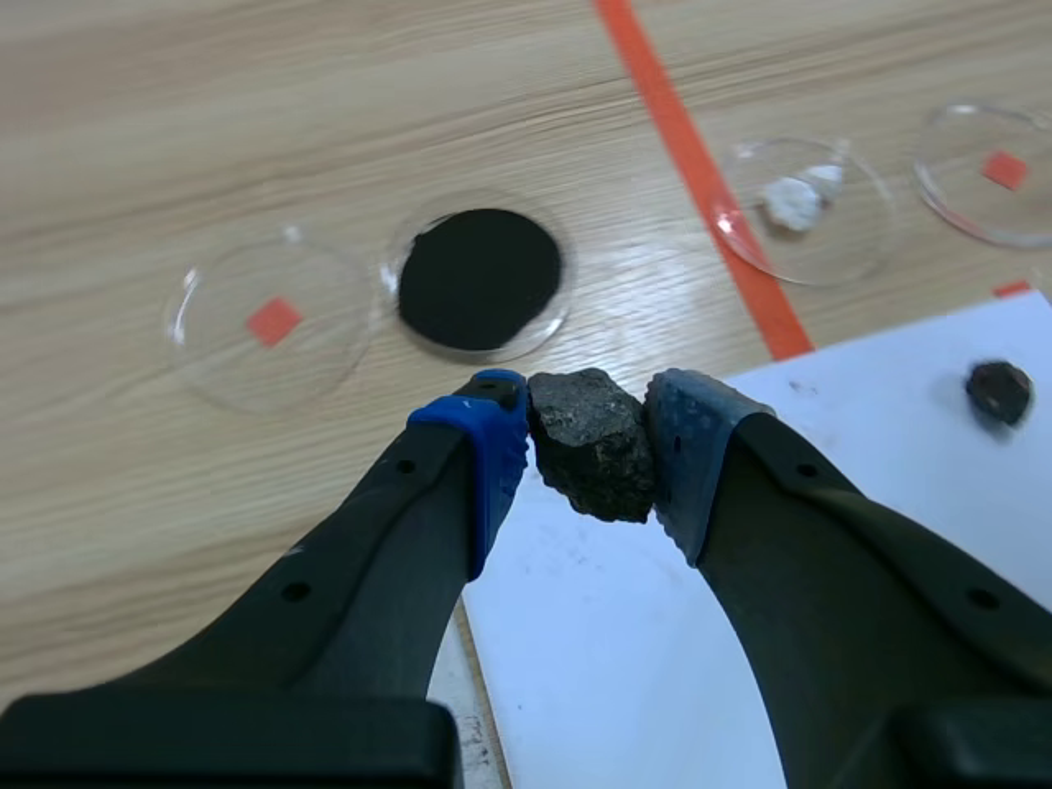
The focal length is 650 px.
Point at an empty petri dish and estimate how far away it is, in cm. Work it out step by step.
Location: (272, 322)
Edges: (177, 369), (370, 278)
Size in the image = √((370 - 177)² + (369 - 278)²) = 213 px
Real size ≈ 9.6 cm
Depth = focal length × real size / size in the image = 650 × 9.6 / 213 = 29.3 cm
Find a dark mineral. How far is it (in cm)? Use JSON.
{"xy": [592, 456], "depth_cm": 13.6}
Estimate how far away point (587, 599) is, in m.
0.249
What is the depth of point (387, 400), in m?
0.285
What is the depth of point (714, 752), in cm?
22.8
